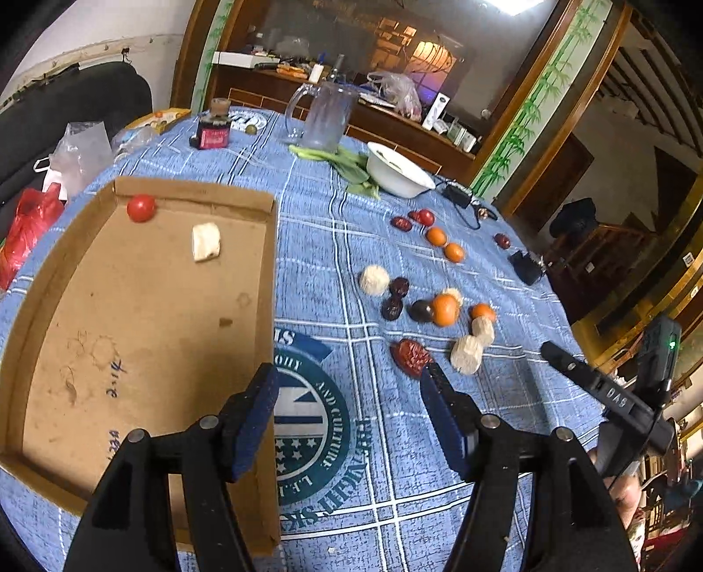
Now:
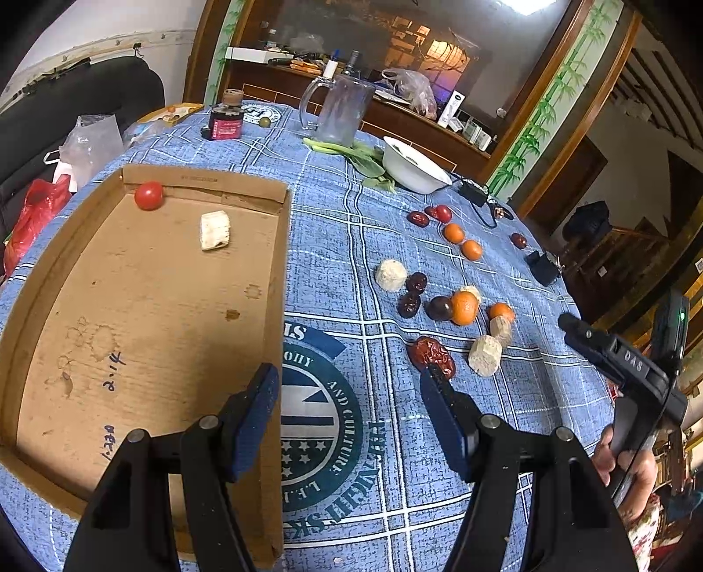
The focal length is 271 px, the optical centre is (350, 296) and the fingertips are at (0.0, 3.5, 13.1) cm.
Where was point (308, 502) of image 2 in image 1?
[302, 496]
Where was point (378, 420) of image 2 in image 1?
[364, 418]
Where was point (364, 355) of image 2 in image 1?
[350, 357]
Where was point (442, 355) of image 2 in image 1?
[423, 356]
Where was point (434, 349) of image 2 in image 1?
[416, 350]
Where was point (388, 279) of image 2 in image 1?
[371, 284]
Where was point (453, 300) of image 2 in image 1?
[434, 302]
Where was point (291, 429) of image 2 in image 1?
[283, 428]
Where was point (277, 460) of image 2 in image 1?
[272, 458]
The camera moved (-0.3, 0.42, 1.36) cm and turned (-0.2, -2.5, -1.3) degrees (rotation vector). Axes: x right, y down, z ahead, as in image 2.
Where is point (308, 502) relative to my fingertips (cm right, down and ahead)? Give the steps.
Match in image 1: (302, 496)
Lens distortion: too large to triangulate
Depth by eye ≈ 12.8 cm
Right of the camera ≈ -2.5 cm
Down from the camera ≈ 12.5 cm
Offset = (right, down, depth) − fingertips = (-2.5, 12.5, 12.8) − (0.0, 3.5, 13.1) = (-2.5, 9.0, -0.3) cm
Between the fingers? no
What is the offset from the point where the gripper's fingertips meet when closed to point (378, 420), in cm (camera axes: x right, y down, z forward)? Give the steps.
Match in image 1: (364, 418)
Lens distortion: small
Corrected for the turn = (364, 418) rotated by (0.2, 2.5, 1.3) degrees = (373, 418)
Disparity in x = 373 − 378 = -5 px, too small to triangulate
Depth by eye ≈ 18.0 cm
Right of the camera ≈ 2.0 cm
Down from the camera ≈ 8.9 cm
Offset = (right, down, depth) − fingertips = (2.0, 8.9, 18.0) − (0.0, 3.5, 13.1) = (2.0, 5.4, 4.9) cm
Between the fingers? no
